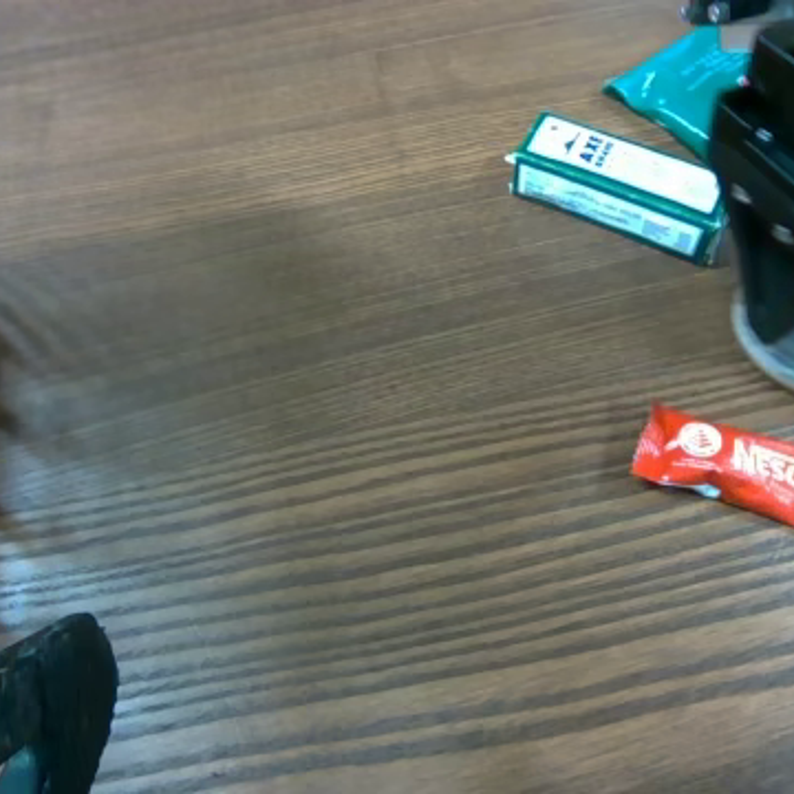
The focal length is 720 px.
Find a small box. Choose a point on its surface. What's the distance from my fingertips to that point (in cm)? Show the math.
Where the fingertips would meet: pixel (479, 652), depth ≈ 9.5 cm
Small box: pixel (587, 173), depth ≈ 30.1 cm
Ahead = object depth − fingertip depth = 30.1 − 9.5 = 20.6 cm
Right of the fingertips ≈ 4.3 cm
Down from the fingertips ≈ -12.9 cm
Distance = √(ahead² + right² + down²) = √(20.6² + 4.3² + (-12.9)²) = 24.7 cm
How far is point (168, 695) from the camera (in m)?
0.221
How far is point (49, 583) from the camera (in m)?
0.236
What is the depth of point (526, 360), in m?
0.284
